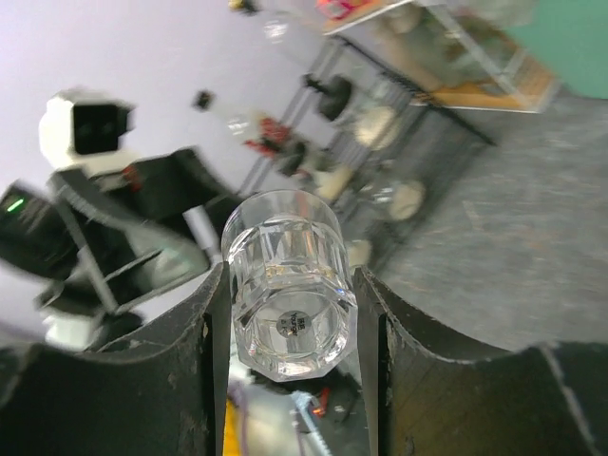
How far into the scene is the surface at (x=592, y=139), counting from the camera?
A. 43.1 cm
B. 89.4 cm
A
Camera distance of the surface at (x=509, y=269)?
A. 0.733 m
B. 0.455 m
B
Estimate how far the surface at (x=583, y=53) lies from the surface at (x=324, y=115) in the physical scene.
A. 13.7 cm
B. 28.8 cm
B
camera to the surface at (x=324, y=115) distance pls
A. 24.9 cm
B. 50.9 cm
B
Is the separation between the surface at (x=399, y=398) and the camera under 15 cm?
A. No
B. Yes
B
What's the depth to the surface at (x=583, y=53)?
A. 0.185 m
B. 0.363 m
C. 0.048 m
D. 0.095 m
B
